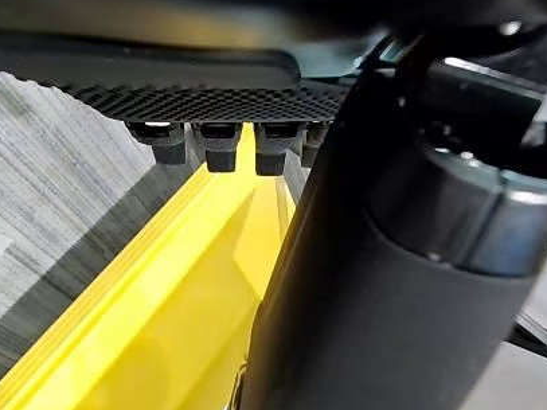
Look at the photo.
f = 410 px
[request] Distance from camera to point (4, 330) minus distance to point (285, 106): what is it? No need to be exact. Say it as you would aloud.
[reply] Five hundred seventy-five millimetres
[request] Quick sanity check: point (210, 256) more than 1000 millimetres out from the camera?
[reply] No
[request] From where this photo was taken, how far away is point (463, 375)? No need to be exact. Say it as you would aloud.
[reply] Sixty-six millimetres
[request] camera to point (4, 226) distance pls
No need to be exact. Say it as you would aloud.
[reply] Six hundred twenty-seven millimetres
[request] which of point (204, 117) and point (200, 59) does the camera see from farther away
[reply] Point (204, 117)
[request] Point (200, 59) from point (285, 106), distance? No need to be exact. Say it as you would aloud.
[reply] Thirty-four millimetres
